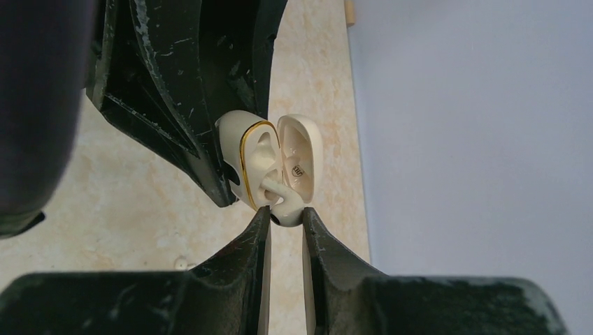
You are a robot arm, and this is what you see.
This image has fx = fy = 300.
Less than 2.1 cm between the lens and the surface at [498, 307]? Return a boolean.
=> False
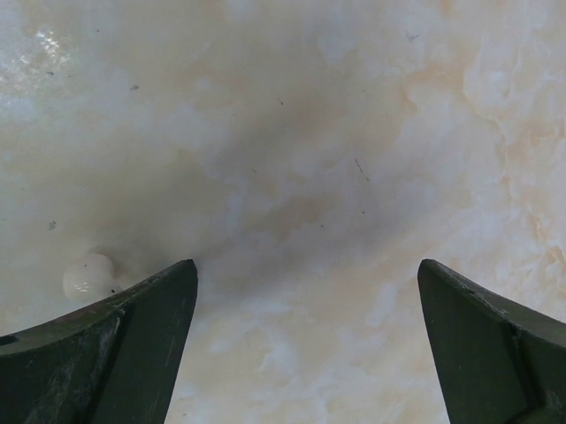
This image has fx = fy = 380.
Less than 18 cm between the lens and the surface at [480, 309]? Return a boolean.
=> True
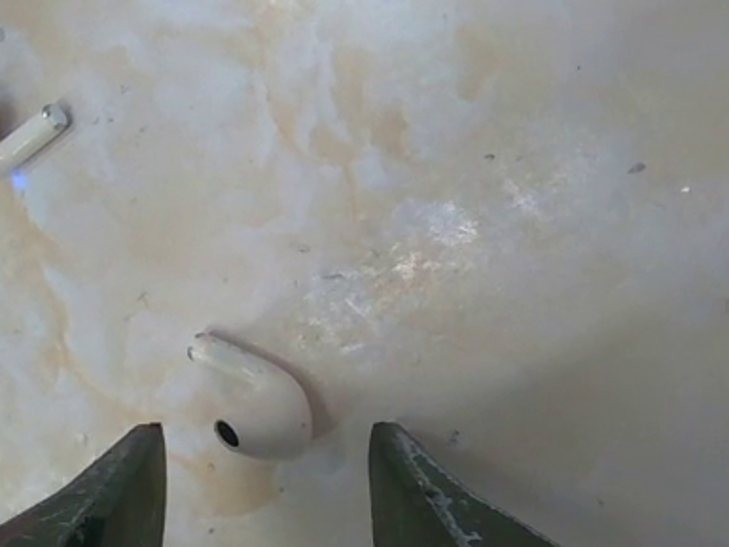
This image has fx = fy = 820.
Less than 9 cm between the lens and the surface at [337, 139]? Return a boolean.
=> False
